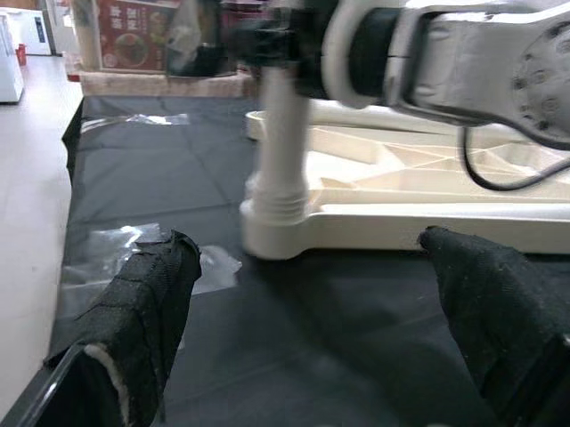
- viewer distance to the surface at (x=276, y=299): 9.4 inches
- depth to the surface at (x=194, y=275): 3.8 inches
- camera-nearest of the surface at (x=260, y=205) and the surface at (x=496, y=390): the surface at (x=496, y=390)
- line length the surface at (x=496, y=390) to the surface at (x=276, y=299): 6.9 inches
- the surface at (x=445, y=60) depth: 6.5 inches
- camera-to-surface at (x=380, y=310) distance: 9.4 inches
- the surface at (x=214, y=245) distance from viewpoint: 11.2 inches
